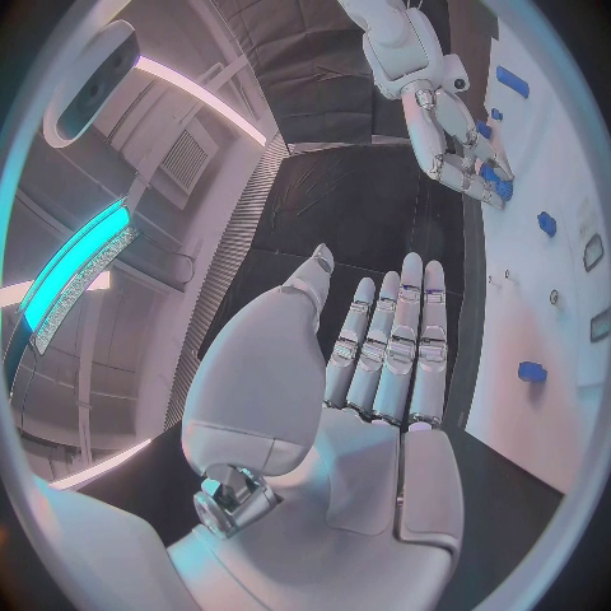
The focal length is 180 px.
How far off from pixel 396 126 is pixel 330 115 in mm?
475

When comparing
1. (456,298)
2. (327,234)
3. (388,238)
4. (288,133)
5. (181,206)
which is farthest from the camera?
(181,206)

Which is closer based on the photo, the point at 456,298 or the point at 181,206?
the point at 456,298

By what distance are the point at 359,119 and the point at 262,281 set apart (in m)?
1.127

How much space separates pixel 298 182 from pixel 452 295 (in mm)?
1118

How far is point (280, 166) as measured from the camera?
1.316 m

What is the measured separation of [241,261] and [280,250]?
1.297ft

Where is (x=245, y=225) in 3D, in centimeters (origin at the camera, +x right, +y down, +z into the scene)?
(-54.1, -55.4, 135.9)

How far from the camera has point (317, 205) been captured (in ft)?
3.290

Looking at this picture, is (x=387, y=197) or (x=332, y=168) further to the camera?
(x=332, y=168)

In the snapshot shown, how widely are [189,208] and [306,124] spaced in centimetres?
140.2

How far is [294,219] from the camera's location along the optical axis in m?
1.062

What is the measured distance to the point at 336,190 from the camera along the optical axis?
0.967 metres

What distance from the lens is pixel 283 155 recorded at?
141.2cm

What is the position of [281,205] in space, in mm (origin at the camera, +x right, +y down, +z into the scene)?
(-190, -583, 1155)

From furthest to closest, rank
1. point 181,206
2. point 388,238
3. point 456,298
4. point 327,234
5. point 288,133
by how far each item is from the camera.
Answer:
point 181,206, point 288,133, point 327,234, point 388,238, point 456,298

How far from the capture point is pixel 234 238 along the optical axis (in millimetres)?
1382

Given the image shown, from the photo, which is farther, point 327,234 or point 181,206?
point 181,206

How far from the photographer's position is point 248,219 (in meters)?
1.361

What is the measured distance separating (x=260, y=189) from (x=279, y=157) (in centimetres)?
34.5

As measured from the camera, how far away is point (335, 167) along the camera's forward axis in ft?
3.367

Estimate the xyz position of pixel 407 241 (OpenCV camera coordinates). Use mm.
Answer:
(461, -243, 701)

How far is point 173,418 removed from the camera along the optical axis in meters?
1.185
